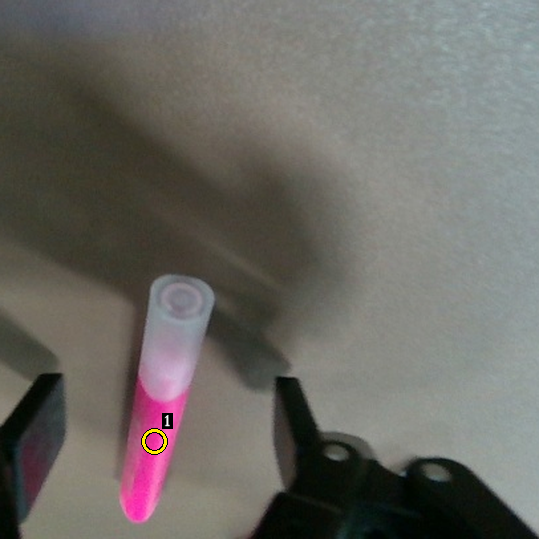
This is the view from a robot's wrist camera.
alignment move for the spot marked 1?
left by 0.4 cm, then down by 0.7 cm
